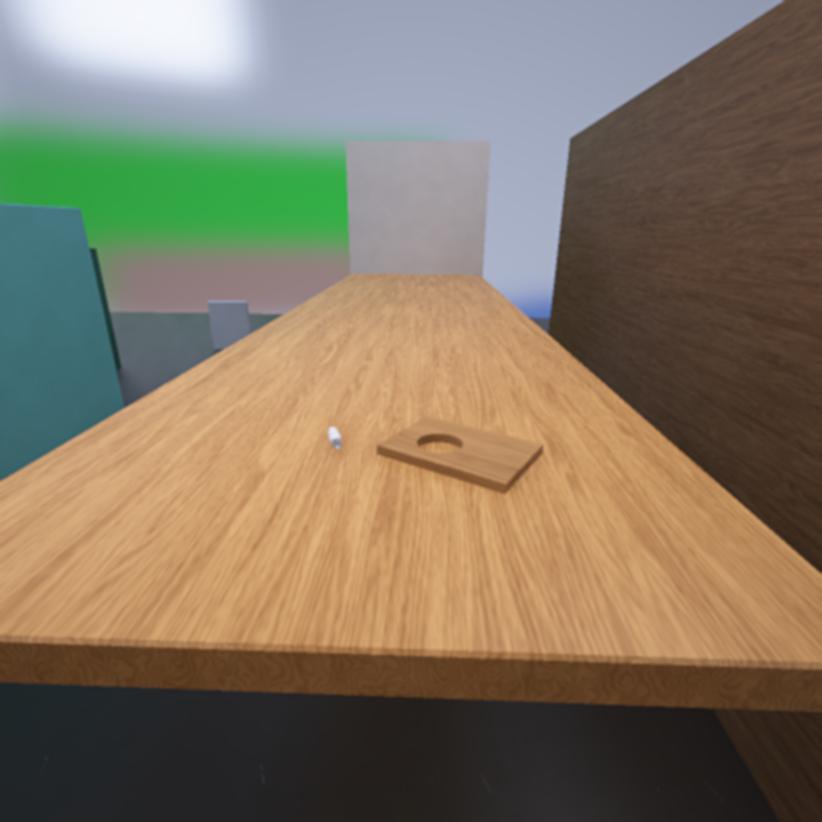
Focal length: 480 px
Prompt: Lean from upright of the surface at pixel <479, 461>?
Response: 90°.

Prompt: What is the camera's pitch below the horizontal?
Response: 21°.

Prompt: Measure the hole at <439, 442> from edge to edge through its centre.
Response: 1.5 inches.

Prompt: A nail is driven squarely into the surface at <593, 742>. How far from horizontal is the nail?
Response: 90°.

